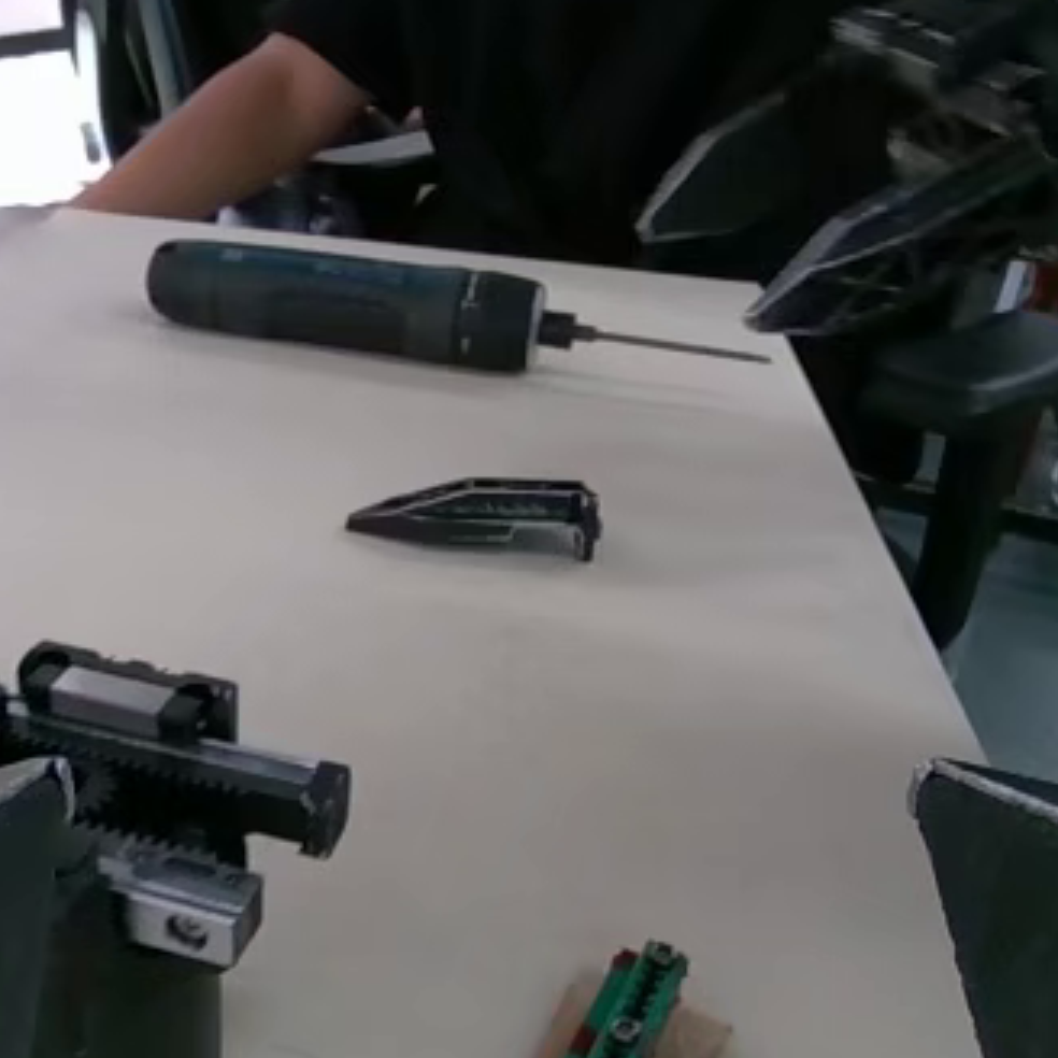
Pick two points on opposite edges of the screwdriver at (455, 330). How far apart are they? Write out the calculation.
True size: about 4.1 cm
Opposite edges: (450, 367), (464, 268)
Apparent size = sqrt((464 - 450)^2 + (367 - 268)^2) = 100 px
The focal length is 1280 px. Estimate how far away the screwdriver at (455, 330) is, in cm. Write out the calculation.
Distance from the camera = focal length * true size / apparent size = 1280 * 4.1 / 100 = 52.5 cm
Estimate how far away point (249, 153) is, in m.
0.86
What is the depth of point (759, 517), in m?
0.44
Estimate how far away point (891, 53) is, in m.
0.33
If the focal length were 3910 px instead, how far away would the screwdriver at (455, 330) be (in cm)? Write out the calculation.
Distance from the camera = focal length * true size / apparent size = 3910 * 4.1 / 100 = 160.3 cm
